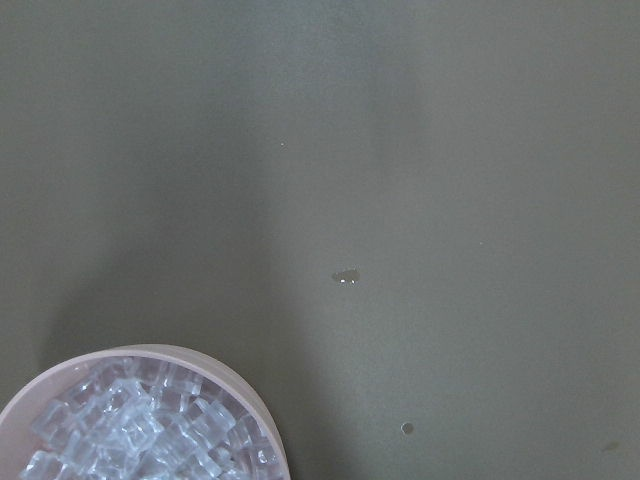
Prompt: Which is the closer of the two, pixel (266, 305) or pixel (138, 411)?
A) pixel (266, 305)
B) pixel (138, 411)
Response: B)

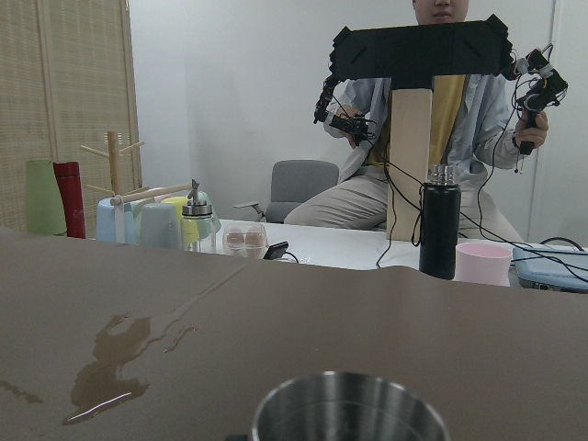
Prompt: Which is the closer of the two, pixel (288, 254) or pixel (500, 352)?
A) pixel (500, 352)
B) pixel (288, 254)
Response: A)

